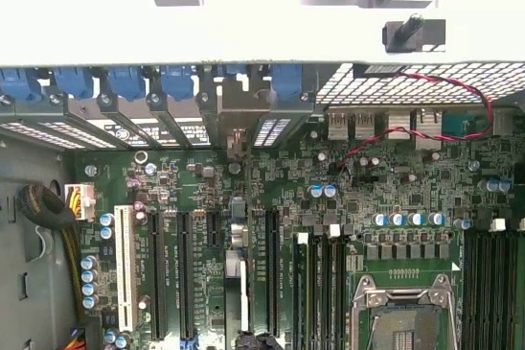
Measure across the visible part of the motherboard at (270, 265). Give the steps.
Actual size ≈ 27.3 cm
Endpoints: (83, 269), (466, 261)
Apparent size = √((466 - 83)² + (269 - 261)²) = 383 px
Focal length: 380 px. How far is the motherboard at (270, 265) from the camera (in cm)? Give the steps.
Depth = focal length · actual size / apparent size = 380 · 27.3 / 383 = 27.1 cm
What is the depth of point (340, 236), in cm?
25.4
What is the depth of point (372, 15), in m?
0.113
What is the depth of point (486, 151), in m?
0.267
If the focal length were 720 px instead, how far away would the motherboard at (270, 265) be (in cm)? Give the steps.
Depth = focal length · actual size / apparent size = 720 · 27.3 / 383 = 51.3 cm
